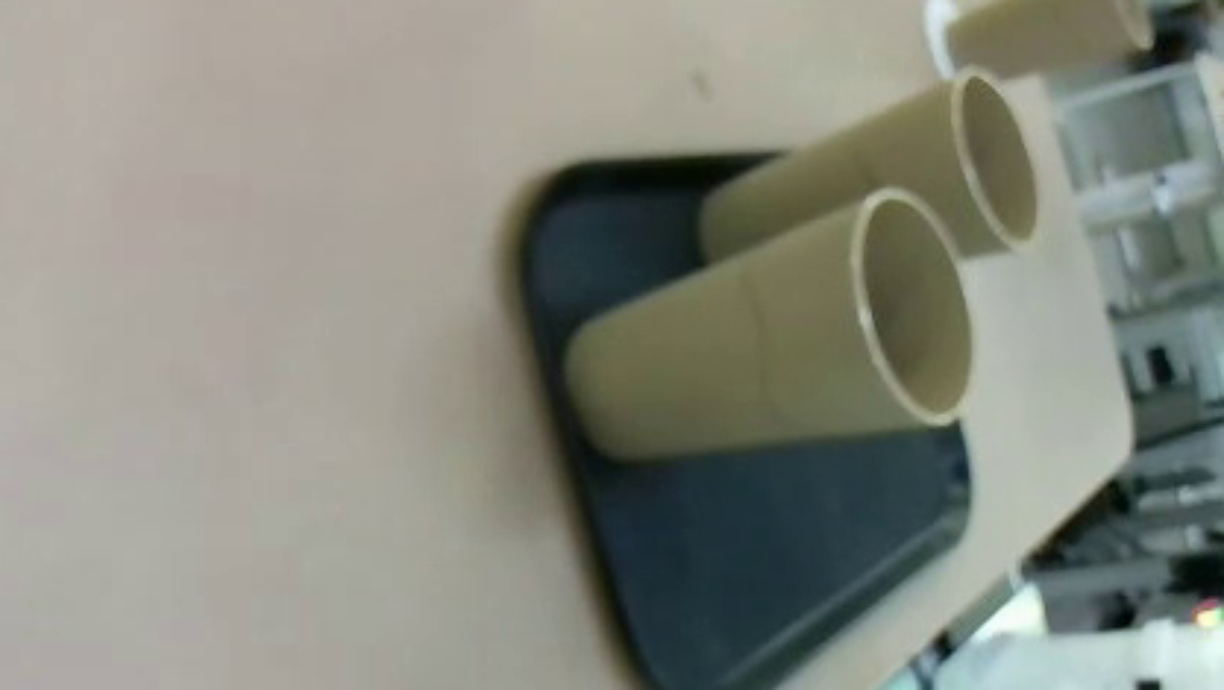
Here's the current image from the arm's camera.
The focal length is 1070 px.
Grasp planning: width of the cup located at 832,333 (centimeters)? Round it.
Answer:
7 cm
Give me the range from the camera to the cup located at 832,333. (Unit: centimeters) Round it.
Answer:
35 cm
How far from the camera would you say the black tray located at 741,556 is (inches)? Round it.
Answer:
20 in
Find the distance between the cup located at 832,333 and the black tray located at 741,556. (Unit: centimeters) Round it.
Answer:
20 cm
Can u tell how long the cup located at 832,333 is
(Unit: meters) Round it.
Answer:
0.16 m
